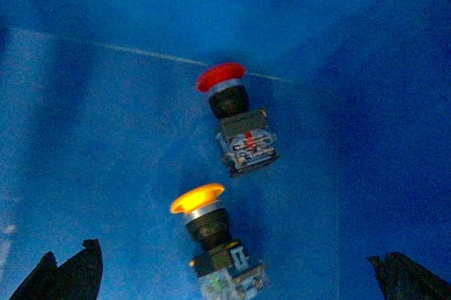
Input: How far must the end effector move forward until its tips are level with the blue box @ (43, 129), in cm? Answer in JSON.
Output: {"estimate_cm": 14.9}
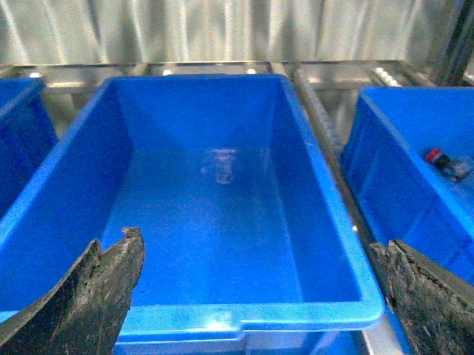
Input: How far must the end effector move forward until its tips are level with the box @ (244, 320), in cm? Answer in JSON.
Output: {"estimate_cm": 6.3}
